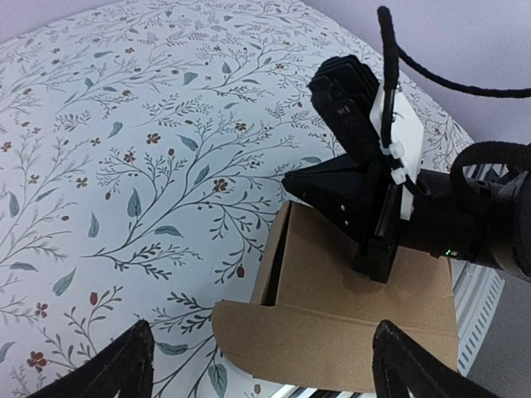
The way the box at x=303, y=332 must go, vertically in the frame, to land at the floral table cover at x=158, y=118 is up.
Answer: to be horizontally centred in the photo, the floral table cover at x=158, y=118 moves right.
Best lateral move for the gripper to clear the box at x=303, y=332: left.
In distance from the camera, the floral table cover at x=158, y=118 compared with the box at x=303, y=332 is farther.
